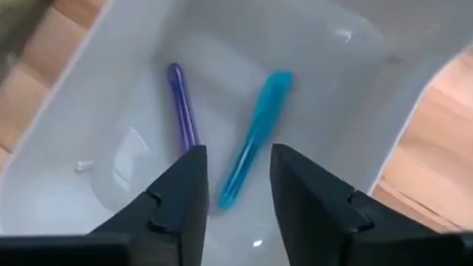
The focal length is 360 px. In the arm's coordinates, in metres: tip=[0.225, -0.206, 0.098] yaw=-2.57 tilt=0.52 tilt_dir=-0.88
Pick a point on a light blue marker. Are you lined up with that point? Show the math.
Light blue marker: pixel (256, 137)
Where the gripper would land: (238, 155)
Gap right in the picture ≈ 0.010 m
Gap up in the picture ≈ 0.010 m
Picture right, in the arm's axes = (cos(yaw), sin(yaw)) = (cos(-2.57), sin(-2.57)) = (-0.841, -0.541)
Picture up, in the arm's axes = (-sin(yaw), cos(yaw)) = (0.541, -0.841)
Move = gap right * picture right + gap up * picture up = 0.010 * (-0.841, -0.541) + 0.010 * (0.541, -0.841) = (-0.003, -0.014) m
Goal = tip + move = (0.225, -0.206) + (-0.003, -0.014) = (0.222, -0.220) m
Length of the move = sqrt((-0.003)^2 + (-0.014)^2) = 0.014 m
Lined up (within 0.02 m)? 0.014 < 0.02, so yes
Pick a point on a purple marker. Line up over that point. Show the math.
Purple marker: pixel (179, 108)
Where the gripper would land: (238, 155)
Gap right in the picture ≈ -0.035 m
Gap up in the picture ≈ 0.027 m
Picture right, in the arm's axes = (cos(yaw), sin(yaw)) = (cos(-2.57), sin(-2.57)) = (-0.841, -0.541)
Picture up, in the arm's axes = (-sin(yaw), cos(yaw)) = (0.541, -0.841)
Move = gap right * picture right + gap up * picture up = -0.035 * (-0.841, -0.541) + 0.027 * (0.541, -0.841) = (0.044, -0.004) m
Goal = tip + move = (0.225, -0.206) + (0.044, -0.004) = (0.269, -0.210) m
Length of the move = sqrt(0.044^2 + (-0.004)^2) = 0.044 m
Lined up before the move (within 0.02 m)? 0.044 >= 0.02, so no
